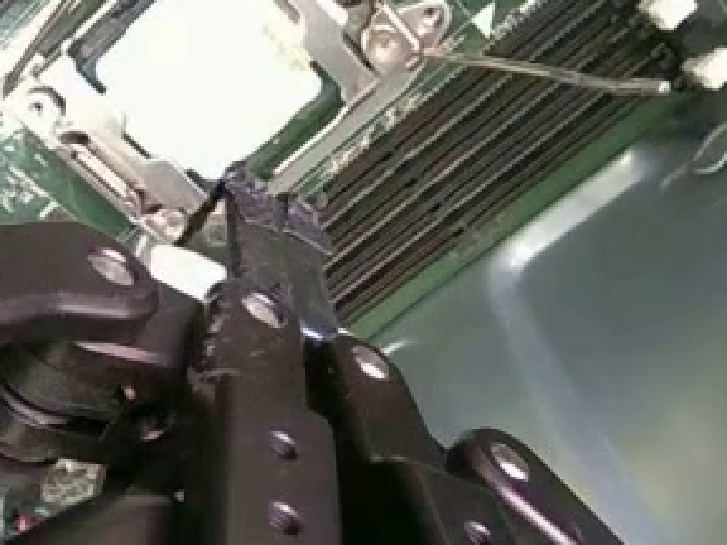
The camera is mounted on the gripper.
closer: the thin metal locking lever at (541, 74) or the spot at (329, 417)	the spot at (329, 417)
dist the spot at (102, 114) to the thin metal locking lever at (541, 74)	10.6 cm
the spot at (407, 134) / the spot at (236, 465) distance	18.2 cm
